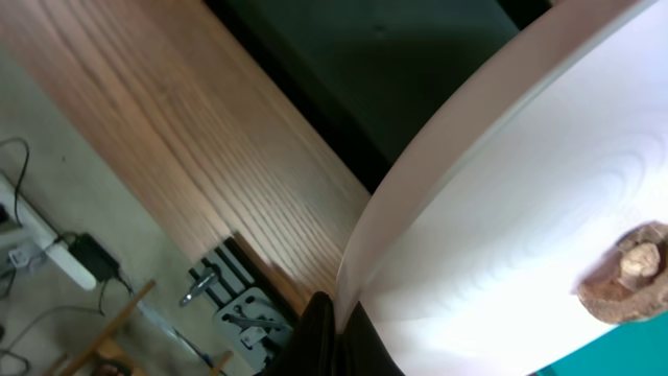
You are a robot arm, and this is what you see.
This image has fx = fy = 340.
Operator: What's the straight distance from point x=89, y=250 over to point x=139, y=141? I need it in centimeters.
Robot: 151.0 cm
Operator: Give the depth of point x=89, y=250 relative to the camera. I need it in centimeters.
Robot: 151.7 cm
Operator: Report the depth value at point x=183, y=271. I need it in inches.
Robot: 57.4 in
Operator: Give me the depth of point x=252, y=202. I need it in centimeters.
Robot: 34.6 cm
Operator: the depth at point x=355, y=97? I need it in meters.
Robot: 0.305 m
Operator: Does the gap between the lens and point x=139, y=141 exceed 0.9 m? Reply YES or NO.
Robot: NO
